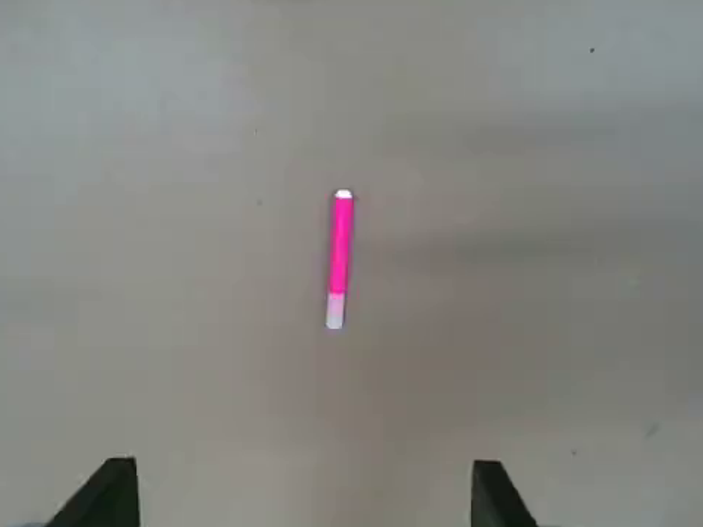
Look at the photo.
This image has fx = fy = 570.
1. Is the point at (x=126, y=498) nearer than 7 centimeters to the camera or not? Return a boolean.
False
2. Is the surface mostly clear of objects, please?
Yes, it's mostly clear.
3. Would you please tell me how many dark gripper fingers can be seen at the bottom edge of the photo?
There are two dark gripper fingers.
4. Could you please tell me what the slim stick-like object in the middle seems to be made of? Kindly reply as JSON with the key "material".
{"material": "plastic"}
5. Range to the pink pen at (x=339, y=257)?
53.3 centimeters
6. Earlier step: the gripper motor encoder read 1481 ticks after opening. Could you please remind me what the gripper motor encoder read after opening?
1481 ticks
